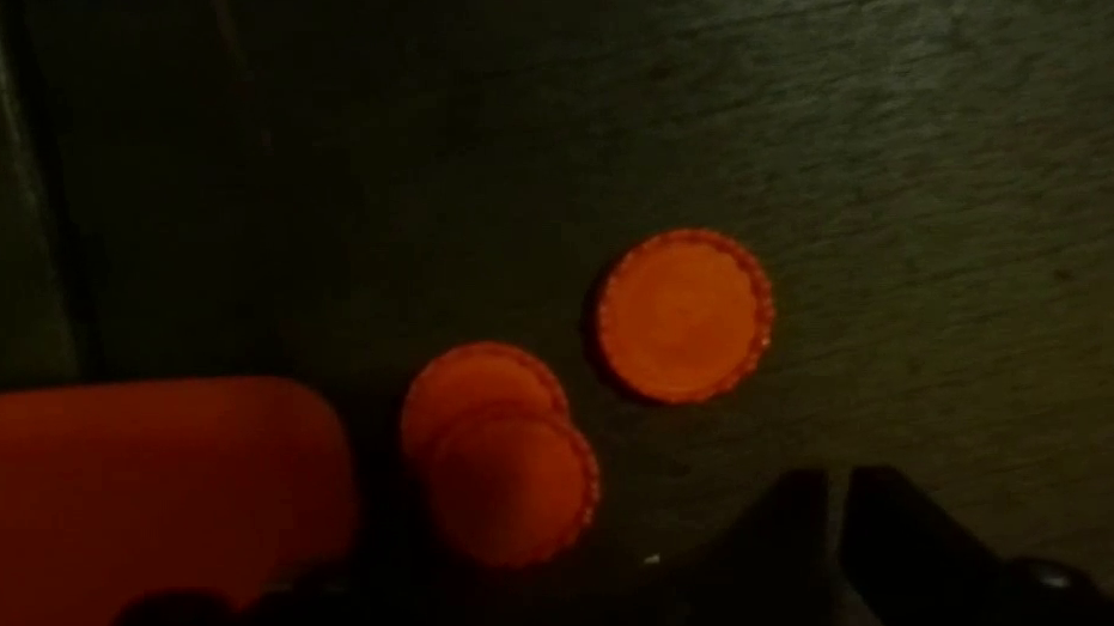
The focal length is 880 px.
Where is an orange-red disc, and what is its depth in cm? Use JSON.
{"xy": [686, 315], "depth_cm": 15.6}
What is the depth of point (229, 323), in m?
0.160
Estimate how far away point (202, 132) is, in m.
0.152
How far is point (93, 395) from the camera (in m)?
0.155
